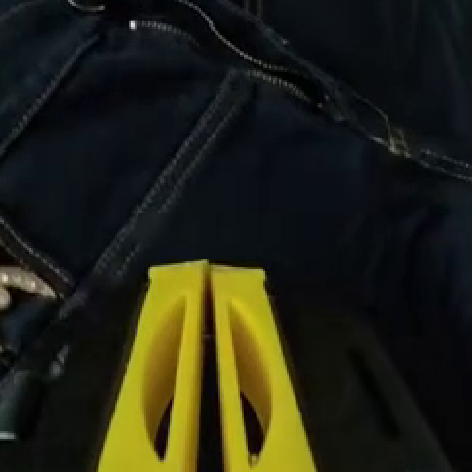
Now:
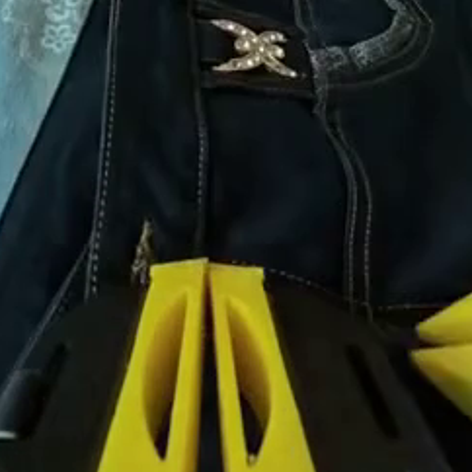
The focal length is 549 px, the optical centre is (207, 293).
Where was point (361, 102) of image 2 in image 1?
out of view
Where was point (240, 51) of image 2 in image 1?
out of view
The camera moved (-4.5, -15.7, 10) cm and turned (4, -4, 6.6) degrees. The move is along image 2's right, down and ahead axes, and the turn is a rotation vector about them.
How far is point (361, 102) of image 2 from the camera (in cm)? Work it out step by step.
In image 1: out of view, so can't triangulate
Depth ≈ 33.1 cm
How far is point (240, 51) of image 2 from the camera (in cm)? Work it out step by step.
In image 1: out of view, so can't triangulate
Depth ≈ 32.1 cm
